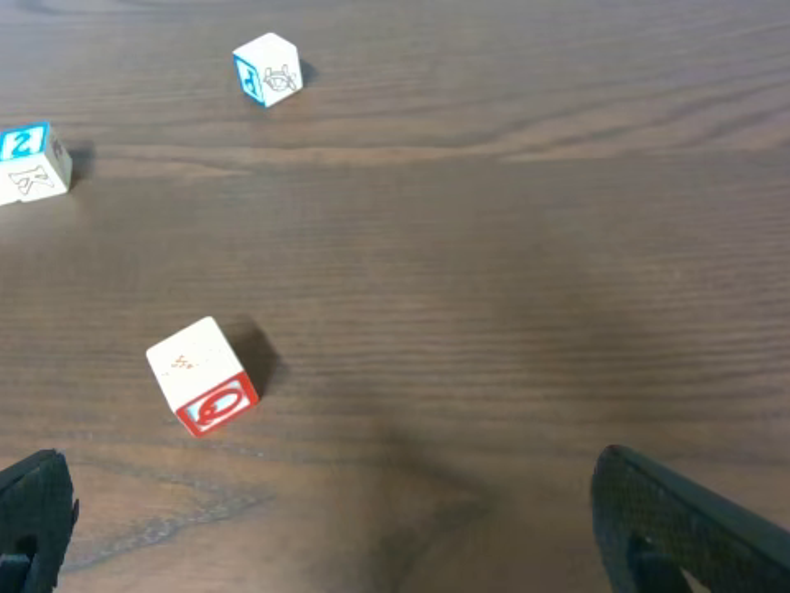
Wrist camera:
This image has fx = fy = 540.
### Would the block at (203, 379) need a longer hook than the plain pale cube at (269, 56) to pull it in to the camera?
No.

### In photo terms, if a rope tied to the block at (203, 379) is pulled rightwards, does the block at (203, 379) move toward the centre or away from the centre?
Toward the centre.

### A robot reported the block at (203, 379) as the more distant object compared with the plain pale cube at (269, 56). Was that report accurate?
No.

